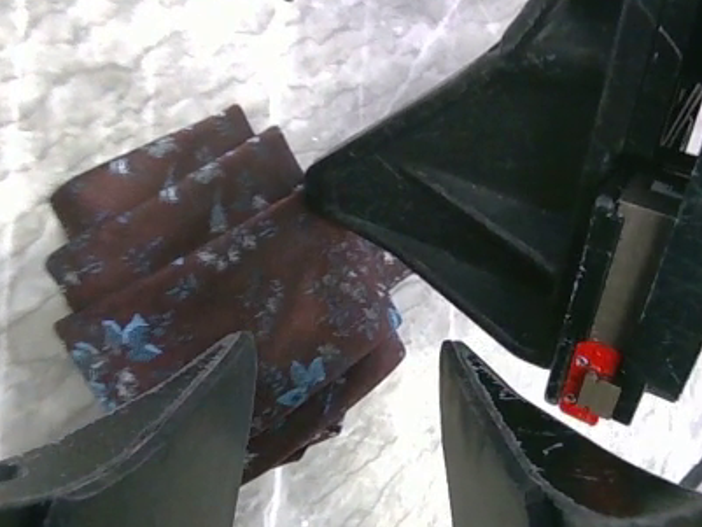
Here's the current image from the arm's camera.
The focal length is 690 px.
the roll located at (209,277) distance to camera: 17 centimeters
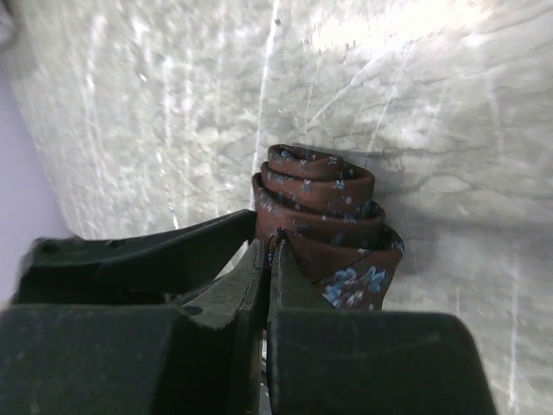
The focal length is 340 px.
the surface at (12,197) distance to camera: 67 centimeters
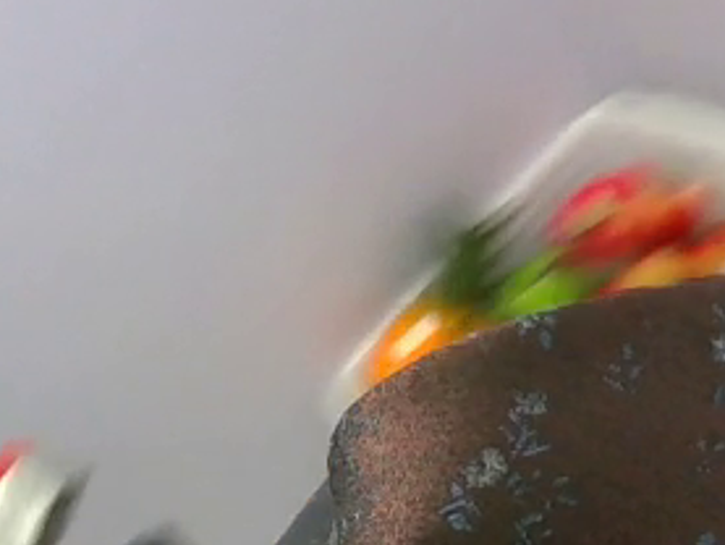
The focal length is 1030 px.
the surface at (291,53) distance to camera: 78 centimeters
